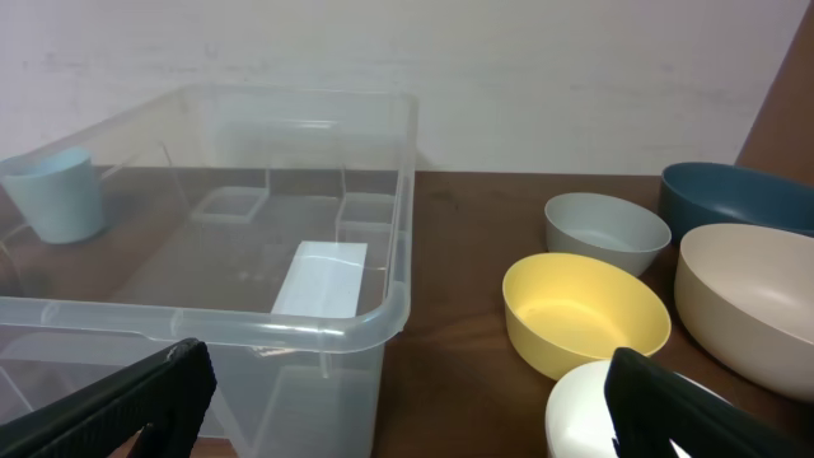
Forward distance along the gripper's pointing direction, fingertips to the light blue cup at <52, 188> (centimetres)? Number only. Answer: 20.2
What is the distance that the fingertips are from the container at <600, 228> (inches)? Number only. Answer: 17.6
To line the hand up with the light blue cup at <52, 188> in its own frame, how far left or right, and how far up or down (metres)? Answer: 0.251 to the left / 0.025 down
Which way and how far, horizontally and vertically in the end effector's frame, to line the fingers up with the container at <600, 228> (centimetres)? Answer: 22.6 to the right / 12.8 down
